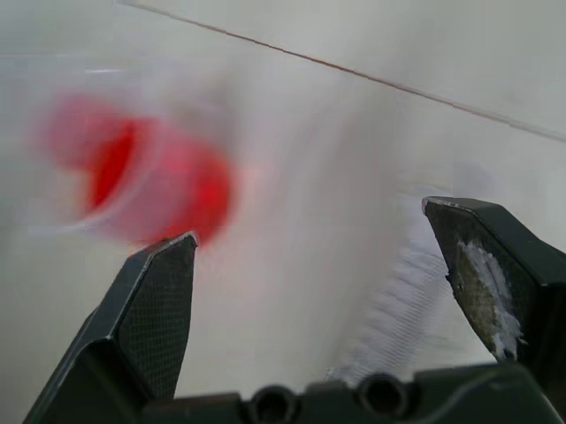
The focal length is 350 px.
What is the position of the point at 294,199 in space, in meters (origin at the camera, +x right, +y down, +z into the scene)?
(0.009, -0.007, 0.206)

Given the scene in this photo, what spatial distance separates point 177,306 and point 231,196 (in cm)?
13.5

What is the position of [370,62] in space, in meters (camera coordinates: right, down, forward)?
(0.058, -0.095, 0.220)

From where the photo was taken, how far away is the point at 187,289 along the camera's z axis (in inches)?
3.59

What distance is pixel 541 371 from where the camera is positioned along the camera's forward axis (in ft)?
0.198

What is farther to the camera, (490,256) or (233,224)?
(233,224)

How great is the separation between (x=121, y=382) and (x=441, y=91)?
216mm

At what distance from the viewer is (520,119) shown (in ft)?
0.626

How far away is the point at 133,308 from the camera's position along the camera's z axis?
0.065 metres

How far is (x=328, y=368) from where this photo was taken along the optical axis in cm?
17.1

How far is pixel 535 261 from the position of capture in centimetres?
6.0

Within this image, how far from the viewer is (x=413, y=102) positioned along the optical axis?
207 millimetres

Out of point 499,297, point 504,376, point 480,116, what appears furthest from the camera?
point 480,116

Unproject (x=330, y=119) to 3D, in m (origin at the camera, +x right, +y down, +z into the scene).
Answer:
(0.032, -0.057, 0.217)

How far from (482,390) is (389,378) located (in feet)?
0.045

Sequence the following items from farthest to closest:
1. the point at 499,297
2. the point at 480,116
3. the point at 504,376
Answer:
the point at 480,116
the point at 499,297
the point at 504,376

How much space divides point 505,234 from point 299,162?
0.503 ft

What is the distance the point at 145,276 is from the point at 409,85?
0.197m

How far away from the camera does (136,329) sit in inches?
2.52

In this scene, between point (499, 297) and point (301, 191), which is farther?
point (301, 191)

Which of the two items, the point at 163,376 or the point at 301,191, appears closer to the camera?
the point at 163,376

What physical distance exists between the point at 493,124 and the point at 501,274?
0.530 ft

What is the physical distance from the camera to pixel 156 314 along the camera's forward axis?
0.235ft
